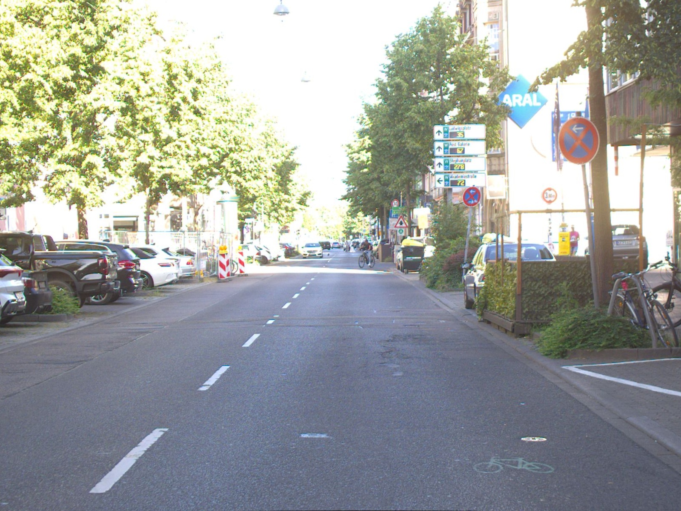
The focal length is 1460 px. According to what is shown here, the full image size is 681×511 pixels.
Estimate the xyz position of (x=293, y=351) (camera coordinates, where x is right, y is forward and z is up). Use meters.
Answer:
(-0.63, 19.72, -1.29)

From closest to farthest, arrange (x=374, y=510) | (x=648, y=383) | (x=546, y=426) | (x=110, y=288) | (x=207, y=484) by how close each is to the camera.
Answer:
(x=374, y=510), (x=207, y=484), (x=546, y=426), (x=648, y=383), (x=110, y=288)

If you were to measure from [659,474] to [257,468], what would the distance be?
104 inches

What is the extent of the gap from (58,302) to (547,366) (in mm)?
13070

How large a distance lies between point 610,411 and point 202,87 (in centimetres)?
2778

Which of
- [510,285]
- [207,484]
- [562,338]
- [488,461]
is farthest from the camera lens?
[510,285]

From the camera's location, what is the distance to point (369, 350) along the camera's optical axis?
2020 centimetres

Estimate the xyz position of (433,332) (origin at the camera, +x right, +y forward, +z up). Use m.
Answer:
(1.56, 24.46, -1.28)

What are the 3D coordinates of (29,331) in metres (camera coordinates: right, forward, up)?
(-5.46, 25.71, -1.33)

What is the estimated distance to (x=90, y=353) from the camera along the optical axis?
20723mm

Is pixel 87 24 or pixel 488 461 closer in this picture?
pixel 488 461

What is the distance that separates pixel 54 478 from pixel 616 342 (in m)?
9.74

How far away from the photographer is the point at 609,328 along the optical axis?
695 inches

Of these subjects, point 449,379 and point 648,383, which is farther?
point 449,379

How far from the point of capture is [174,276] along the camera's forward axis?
1798 inches

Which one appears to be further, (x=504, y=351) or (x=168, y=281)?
(x=168, y=281)

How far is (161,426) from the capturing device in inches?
465

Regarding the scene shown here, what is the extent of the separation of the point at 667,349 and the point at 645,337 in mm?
318

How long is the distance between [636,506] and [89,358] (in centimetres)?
1254

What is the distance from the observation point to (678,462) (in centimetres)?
1014

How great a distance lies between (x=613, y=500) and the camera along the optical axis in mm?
8579

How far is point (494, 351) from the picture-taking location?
20.1 metres

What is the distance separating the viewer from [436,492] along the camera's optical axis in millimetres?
8829
